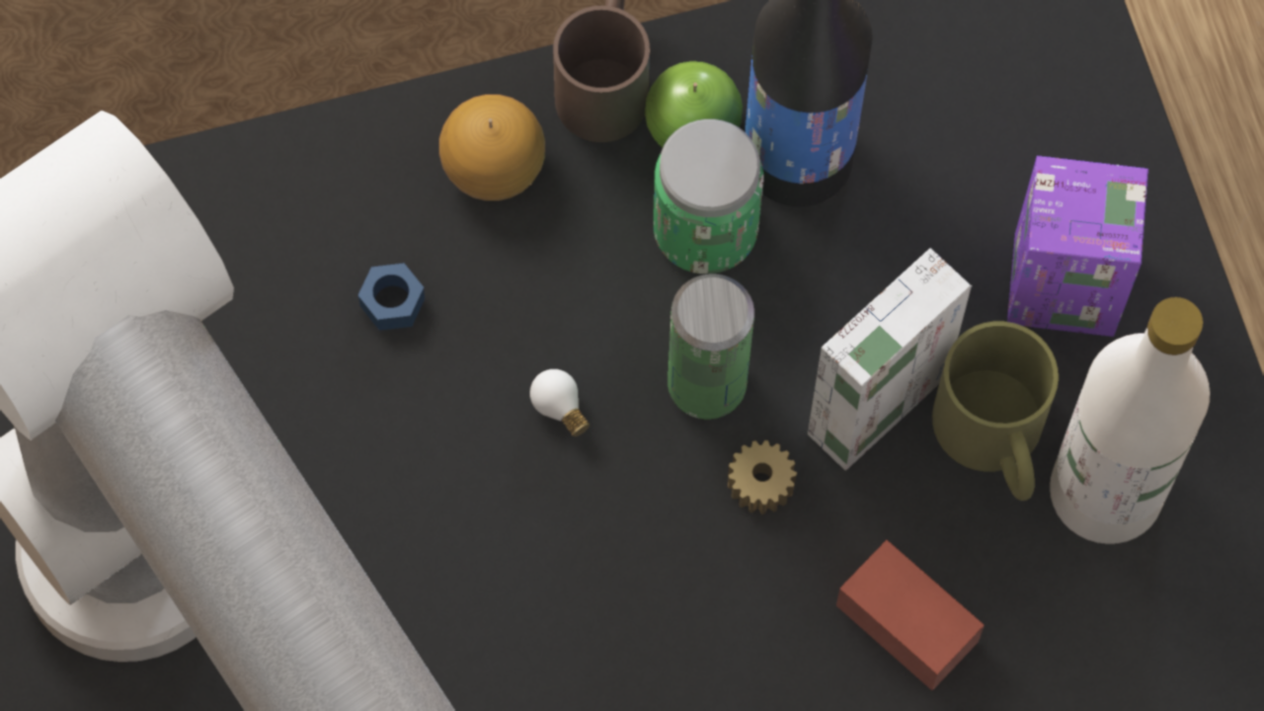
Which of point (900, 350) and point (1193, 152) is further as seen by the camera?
point (1193, 152)

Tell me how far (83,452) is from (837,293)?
84.1cm

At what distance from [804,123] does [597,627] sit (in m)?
0.357

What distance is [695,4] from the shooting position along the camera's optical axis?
3.163 m

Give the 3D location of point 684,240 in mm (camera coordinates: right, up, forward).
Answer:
(35, 77, 2296)

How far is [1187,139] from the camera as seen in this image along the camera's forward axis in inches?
128.75

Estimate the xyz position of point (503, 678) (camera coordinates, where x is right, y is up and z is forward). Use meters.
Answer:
(-0.084, -0.211, 2.242)

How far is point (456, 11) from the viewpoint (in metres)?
3.044

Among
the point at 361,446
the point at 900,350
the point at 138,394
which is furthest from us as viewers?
the point at 361,446

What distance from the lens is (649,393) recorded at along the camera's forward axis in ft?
7.596

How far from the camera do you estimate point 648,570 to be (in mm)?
2270

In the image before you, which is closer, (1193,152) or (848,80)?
(848,80)

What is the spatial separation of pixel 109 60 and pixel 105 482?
139.6 cm

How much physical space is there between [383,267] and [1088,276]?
47.4 centimetres

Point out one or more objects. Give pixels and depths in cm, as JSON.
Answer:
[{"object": "bulb", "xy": [558, 400], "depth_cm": 228.3}, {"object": "mug", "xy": [995, 401], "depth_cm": 231.1}]

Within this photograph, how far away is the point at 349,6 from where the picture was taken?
298.0 cm

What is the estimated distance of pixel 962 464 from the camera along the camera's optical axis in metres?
2.298

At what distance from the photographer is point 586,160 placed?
7.801 feet
